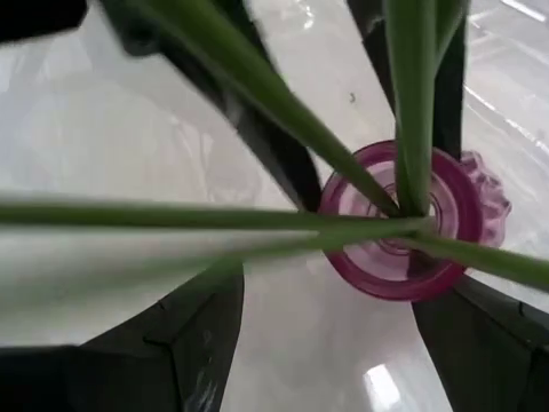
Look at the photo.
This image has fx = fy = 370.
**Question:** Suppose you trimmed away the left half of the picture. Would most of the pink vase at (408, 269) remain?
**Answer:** yes

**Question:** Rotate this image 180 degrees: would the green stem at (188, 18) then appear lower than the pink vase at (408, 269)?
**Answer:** yes

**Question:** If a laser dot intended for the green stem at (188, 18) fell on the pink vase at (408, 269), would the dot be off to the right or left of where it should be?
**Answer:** right

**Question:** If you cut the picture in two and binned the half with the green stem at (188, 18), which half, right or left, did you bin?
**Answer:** left

